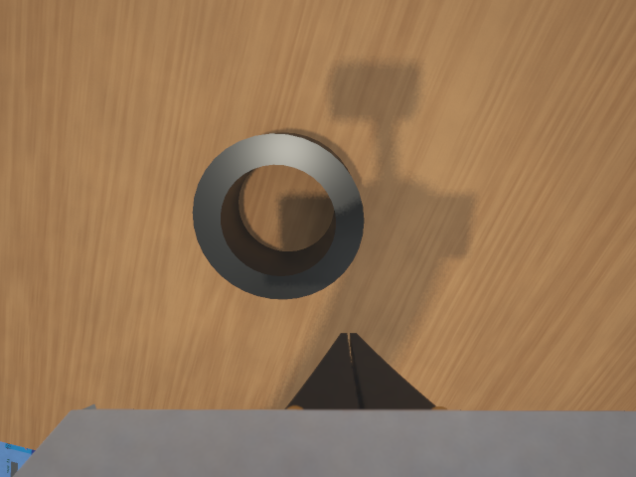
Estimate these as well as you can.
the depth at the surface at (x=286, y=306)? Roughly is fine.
Approximately 290mm.
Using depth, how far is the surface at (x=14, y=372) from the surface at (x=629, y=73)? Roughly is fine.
I'd say 572mm.
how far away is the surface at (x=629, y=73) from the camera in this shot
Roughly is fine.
226mm or so.
